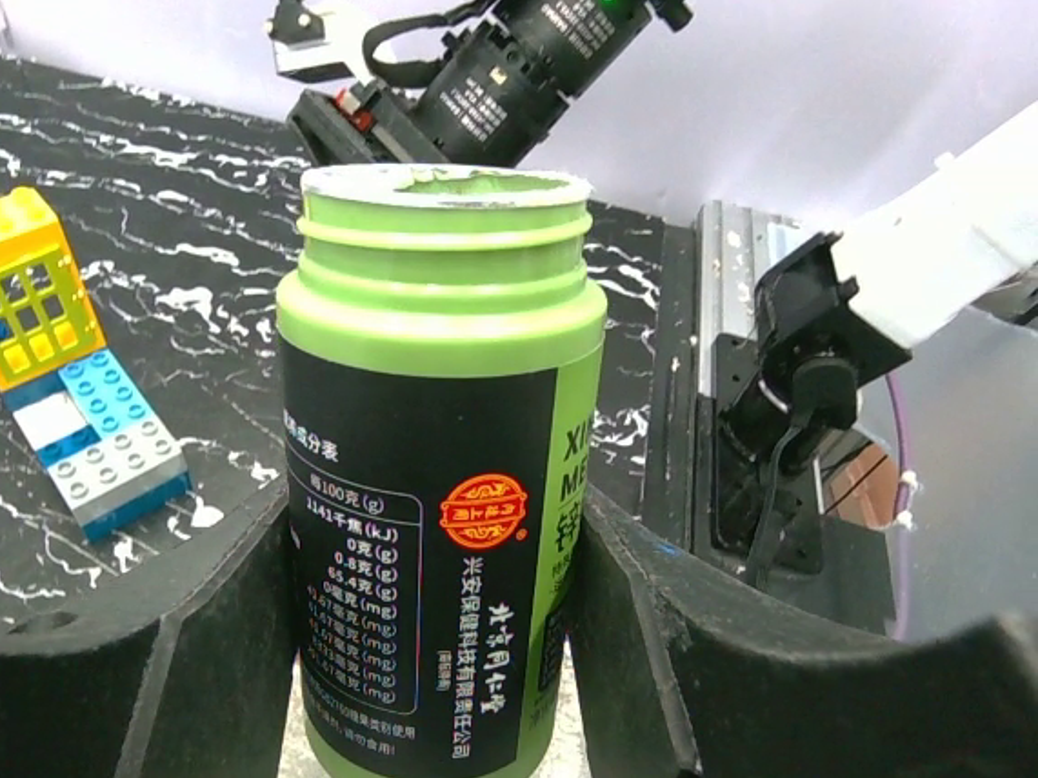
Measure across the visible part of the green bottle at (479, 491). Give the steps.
True span ≈ 4.4 cm
Edge pixels: (290, 485), (583, 495)
Apparent span = √((583 - 290)² + (495 - 485)²) = 293 px
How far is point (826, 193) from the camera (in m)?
0.67
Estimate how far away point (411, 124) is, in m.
0.32
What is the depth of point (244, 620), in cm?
9.4
